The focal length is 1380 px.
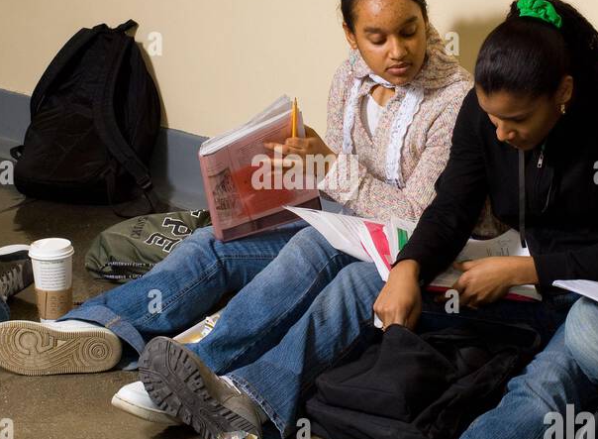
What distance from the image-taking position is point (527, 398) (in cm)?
286

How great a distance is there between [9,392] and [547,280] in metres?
1.34

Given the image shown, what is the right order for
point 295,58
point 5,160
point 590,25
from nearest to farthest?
point 590,25
point 295,58
point 5,160

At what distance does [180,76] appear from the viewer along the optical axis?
4.75 meters

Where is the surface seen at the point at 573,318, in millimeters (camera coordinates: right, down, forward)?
(586, 211, 2943)

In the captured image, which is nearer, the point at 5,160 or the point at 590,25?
the point at 590,25

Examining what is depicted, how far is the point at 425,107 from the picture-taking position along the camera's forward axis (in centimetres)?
340

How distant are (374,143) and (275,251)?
398 millimetres

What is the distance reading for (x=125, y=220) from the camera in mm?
4452

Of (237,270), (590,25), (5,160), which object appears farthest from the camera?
(5,160)

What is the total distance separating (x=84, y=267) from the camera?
13.8ft

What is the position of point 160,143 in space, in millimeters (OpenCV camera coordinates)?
(-485, -268, 4850)

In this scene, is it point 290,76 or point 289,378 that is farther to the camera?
point 290,76

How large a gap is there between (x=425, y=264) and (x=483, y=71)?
48 centimetres

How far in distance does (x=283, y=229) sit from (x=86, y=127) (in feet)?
4.59

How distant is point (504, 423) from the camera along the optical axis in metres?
2.80

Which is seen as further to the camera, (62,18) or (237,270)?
(62,18)

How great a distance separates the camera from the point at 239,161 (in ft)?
11.5

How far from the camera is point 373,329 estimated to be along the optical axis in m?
3.24

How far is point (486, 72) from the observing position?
2922mm

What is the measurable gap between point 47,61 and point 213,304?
186 cm

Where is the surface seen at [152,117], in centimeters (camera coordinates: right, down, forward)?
(-51, -35, 478)

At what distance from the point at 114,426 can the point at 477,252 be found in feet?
3.10
